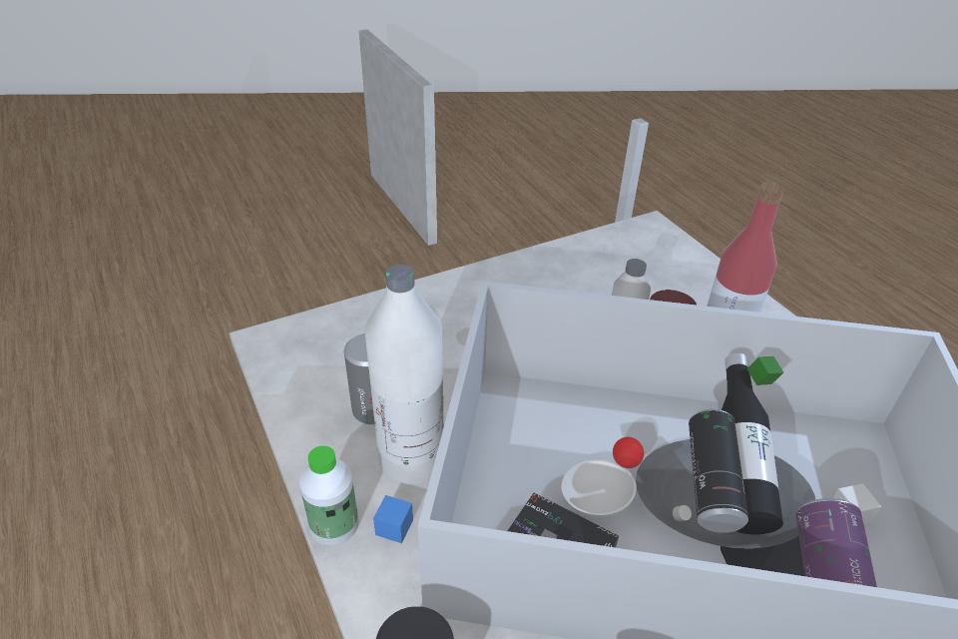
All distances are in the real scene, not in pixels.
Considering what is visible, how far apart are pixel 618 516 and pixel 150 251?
2147 millimetres

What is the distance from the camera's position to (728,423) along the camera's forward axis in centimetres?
83.0

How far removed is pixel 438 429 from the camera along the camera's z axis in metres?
0.897

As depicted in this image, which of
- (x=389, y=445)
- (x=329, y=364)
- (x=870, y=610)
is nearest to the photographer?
(x=870, y=610)

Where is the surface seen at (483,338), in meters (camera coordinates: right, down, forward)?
(0.006, 0.027, 1.006)

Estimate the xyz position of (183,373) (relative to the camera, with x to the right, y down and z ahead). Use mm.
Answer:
(-849, 156, 2049)

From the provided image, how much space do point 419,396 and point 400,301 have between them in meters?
0.127

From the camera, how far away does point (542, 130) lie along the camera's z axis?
331.0cm

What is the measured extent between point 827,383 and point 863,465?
117 mm

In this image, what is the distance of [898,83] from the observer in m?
3.749

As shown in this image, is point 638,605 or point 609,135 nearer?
point 638,605

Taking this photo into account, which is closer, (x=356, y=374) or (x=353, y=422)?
(x=356, y=374)

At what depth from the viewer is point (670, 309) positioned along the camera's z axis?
0.959 m

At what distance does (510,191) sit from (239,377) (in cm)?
135.1

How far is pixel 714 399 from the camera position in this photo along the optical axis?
1.051 m

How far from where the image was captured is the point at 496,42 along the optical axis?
3481 millimetres

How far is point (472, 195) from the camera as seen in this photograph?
9.343 feet
